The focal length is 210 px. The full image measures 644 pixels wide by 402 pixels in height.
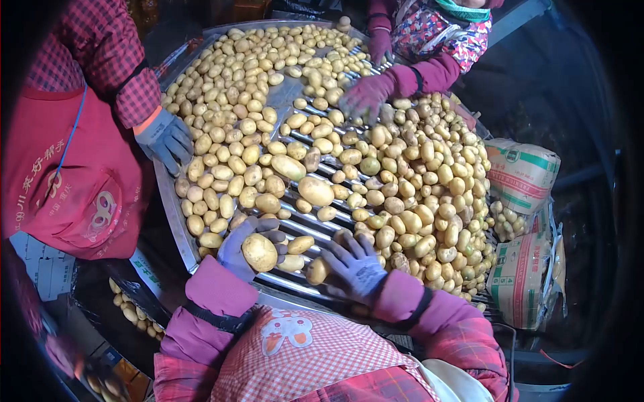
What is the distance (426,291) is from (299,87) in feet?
1.949

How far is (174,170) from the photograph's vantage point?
357 mm

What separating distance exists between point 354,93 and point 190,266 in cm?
55.9

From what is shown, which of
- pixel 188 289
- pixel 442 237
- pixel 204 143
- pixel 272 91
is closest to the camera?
pixel 188 289

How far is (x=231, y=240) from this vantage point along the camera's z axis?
291 millimetres

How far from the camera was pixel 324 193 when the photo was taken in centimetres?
42.4

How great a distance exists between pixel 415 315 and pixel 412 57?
2.801 ft

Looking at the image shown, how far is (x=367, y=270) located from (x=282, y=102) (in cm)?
45.3

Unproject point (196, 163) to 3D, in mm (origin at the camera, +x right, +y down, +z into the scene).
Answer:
(-247, -70, 373)

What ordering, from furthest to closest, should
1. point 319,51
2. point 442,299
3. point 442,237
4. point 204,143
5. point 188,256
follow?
point 319,51 > point 442,237 > point 204,143 > point 188,256 > point 442,299

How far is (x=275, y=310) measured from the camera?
0.285 metres

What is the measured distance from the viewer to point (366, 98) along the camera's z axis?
508 mm

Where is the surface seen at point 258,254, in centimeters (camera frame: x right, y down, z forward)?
(-8.6, 8.5, 29.4)

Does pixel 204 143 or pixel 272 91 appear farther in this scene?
pixel 272 91

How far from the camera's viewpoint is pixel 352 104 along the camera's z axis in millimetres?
510

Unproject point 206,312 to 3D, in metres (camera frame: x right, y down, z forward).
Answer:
(-0.161, 0.169, 0.237)

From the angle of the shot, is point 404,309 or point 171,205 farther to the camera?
point 171,205

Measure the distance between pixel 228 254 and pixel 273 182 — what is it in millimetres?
181

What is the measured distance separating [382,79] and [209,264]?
596mm

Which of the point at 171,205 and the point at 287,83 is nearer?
the point at 171,205

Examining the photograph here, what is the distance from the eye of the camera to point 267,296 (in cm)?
34.0

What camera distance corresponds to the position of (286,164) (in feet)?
1.381

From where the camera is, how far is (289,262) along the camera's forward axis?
0.386 metres
